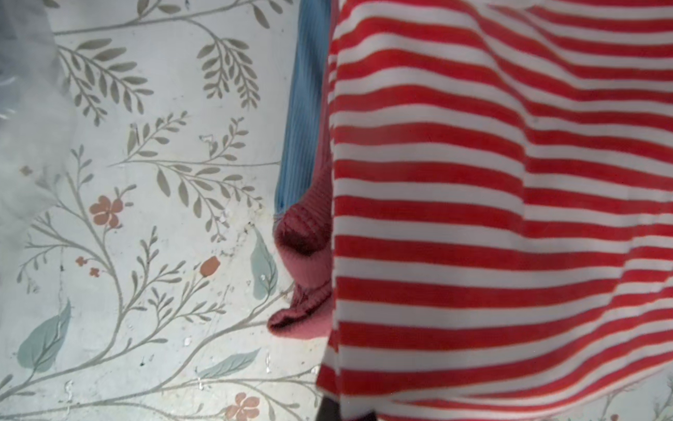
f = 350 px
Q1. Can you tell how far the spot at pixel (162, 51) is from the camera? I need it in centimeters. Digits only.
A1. 15

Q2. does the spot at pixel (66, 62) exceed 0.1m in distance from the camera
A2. Yes.

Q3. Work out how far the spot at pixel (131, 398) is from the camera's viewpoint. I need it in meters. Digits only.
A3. 0.16

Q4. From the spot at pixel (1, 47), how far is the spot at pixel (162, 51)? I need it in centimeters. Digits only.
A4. 6

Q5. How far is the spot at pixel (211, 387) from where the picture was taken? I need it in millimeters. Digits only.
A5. 169

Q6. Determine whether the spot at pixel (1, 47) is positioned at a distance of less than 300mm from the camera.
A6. Yes.

